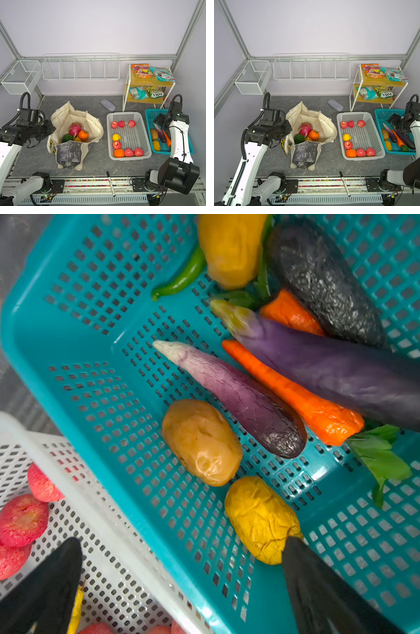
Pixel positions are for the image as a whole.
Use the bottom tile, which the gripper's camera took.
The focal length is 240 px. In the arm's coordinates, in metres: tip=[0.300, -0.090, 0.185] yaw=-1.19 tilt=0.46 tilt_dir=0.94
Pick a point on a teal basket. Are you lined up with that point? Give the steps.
Teal basket: at (60, 366)
Going straight down, the gripper lands at: (214, 465)
Offset right in the picture ≈ -0.134 m
Offset up in the picture ≈ 0.083 m
Picture right, in the arm's axes = (cos(yaw), sin(yaw)) = (cos(-1.19), sin(-1.19)) = (0.372, -0.928)
Picture up, in the arm's axes = (-sin(yaw), cos(yaw)) = (0.928, 0.372)
Move = offset right × picture right + offset up × picture up = -0.134 × (0.372, -0.928) + 0.083 × (0.928, 0.372) = (0.027, 0.155) m
Goal = tip + move = (0.300, -0.090) + (0.027, 0.155) = (0.327, 0.065) m
Distance to move = √(0.027² + 0.155²) = 0.157 m
Lined up (within 0.02 m)? 0.157 ≥ 0.02, so no
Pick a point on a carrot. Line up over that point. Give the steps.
Carrot: at (296, 396)
Going straight down, the gripper lands at: (214, 465)
Offset right in the picture ≈ 0.069 m
Offset up in the picture ≈ 0.057 m
Picture right, in the arm's axes = (cos(yaw), sin(yaw)) = (cos(-1.19), sin(-1.19)) = (0.372, -0.928)
Picture up, in the arm's axes = (-sin(yaw), cos(yaw)) = (0.928, 0.372)
Move = offset right × picture right + offset up × picture up = 0.069 × (0.372, -0.928) + 0.057 × (0.928, 0.372) = (0.079, -0.043) m
Goal = tip + move = (0.300, -0.090) + (0.079, -0.043) = (0.379, -0.133) m
Distance to move = √(0.079² + (-0.043)²) = 0.090 m
Lined up before the move (within 0.02 m)? 0.090 ≥ 0.02, so no
